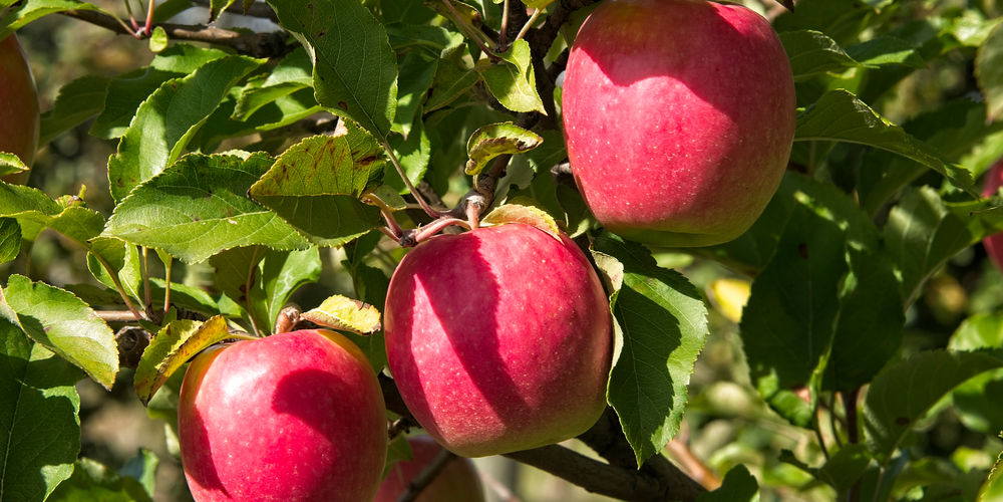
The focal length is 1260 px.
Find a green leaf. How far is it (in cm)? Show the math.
Position in the image: (651, 346)
Edges: (645, 248), (655, 453)
Apparent size = √((655 - 645)² + (453 - 248)²) = 205 px
True size ≈ 6.9 cm
Depth = focal length × true size / apparent size = 1260 × 6.9 / 205 = 42.4 cm
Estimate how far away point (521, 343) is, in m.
0.398
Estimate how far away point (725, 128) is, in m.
0.400
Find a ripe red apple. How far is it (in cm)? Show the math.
Position in the image: (499, 338)
Edges: (423, 242), (576, 435)
Apparent size = √((576 - 423)² + (435 - 242)²) = 246 px
True size ≈ 7.9 cm
Depth = focal length × true size / apparent size = 1260 × 7.9 / 246 = 40.5 cm
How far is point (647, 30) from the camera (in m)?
0.407
